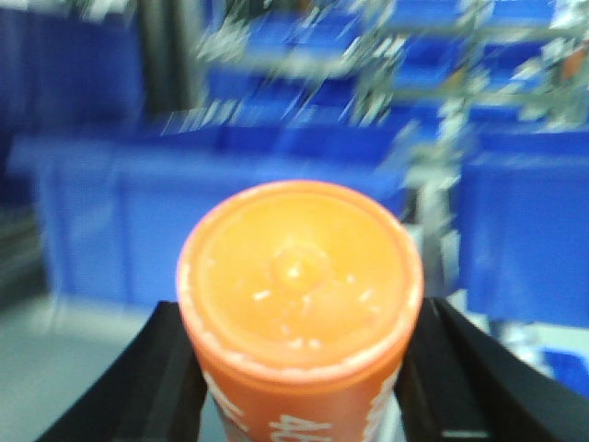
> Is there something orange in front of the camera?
Yes, there is.
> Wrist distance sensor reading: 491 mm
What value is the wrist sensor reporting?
491 mm
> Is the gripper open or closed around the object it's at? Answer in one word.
Closed
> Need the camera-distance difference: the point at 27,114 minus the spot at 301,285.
The point at 27,114 sits 23.0 inches further back.
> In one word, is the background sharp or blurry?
Blurry
